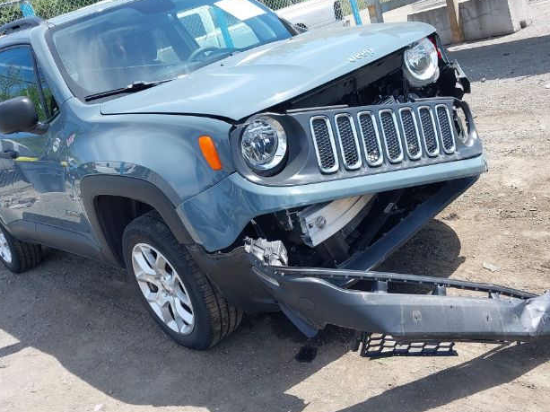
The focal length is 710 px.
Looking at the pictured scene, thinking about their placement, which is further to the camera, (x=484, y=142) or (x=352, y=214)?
(x=484, y=142)

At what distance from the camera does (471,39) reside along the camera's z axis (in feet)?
39.5

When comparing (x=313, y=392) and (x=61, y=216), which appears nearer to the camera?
(x=313, y=392)

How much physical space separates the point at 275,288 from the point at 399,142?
1.02 m

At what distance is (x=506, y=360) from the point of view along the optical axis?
10.8 ft

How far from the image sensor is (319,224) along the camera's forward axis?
3291mm

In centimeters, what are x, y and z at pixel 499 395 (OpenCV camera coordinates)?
(97, 82, 307)

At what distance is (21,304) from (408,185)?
3.64 meters

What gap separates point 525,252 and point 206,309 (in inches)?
76.8

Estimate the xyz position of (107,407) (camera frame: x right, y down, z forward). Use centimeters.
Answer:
(-91, 110, 387)

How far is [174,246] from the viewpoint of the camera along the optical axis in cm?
365

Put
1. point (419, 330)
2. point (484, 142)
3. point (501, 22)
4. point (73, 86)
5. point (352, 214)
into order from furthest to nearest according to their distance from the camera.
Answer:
point (501, 22)
point (484, 142)
point (73, 86)
point (352, 214)
point (419, 330)

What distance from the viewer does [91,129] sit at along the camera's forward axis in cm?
393

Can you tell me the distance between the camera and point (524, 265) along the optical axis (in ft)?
13.5

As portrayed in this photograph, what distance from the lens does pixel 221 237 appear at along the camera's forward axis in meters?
3.29

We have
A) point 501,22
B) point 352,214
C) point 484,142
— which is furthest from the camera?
point 501,22

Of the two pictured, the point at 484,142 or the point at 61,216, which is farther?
the point at 484,142

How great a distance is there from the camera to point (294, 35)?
4.94m

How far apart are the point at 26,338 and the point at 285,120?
9.43ft

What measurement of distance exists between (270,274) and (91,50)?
2.10m

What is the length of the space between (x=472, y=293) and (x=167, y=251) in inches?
68.5

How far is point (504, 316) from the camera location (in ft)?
9.99

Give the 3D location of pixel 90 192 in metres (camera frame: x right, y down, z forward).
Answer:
(-1.06, -0.08, 4.03)
